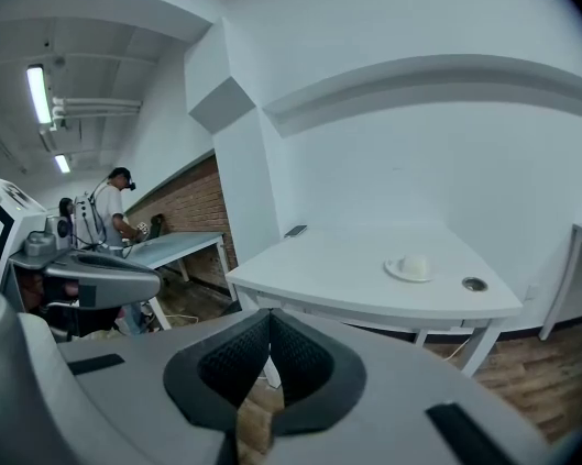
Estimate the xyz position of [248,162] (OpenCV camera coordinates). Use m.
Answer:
(-0.230, -0.385, 0.839)

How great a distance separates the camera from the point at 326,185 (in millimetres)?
871

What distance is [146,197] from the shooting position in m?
2.213

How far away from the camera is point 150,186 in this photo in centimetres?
174.4

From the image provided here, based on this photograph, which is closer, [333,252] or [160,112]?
[333,252]

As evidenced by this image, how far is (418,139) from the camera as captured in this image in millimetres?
596

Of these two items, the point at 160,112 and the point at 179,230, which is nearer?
the point at 160,112

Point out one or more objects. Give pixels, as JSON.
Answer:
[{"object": "person", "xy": [117, 205]}]

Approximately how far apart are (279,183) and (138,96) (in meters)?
2.908

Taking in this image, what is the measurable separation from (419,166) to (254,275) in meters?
0.834

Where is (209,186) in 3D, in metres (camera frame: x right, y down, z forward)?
(-0.730, -0.417, 1.352)

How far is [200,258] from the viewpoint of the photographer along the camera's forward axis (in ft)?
5.915

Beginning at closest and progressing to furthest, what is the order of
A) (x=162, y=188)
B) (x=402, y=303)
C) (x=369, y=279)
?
(x=402, y=303), (x=369, y=279), (x=162, y=188)

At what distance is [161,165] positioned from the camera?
145.2 centimetres

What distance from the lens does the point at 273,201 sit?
0.834m

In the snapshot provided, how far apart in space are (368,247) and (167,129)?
1978mm

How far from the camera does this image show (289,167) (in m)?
0.932

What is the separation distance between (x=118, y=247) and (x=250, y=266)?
125.8 centimetres
